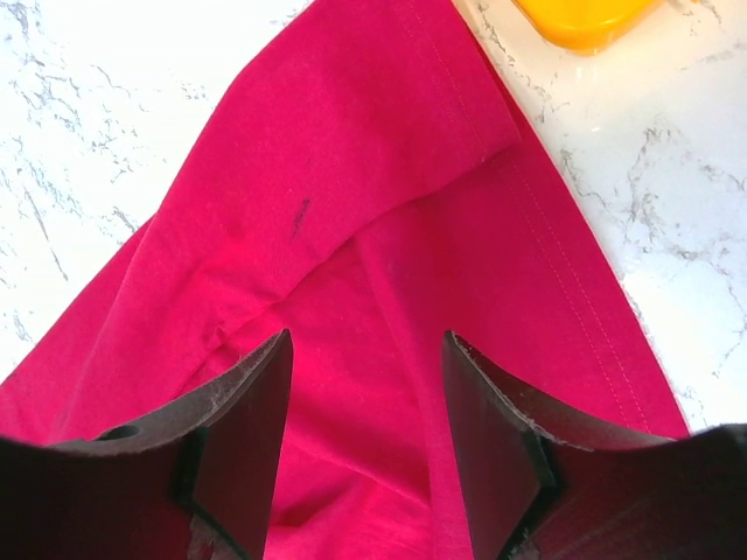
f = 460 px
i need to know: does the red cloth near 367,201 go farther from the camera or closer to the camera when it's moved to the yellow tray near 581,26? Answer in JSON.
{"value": "closer"}

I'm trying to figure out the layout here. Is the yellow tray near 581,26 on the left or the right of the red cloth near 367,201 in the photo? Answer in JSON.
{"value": "right"}

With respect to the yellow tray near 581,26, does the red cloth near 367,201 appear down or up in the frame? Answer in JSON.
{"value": "down"}

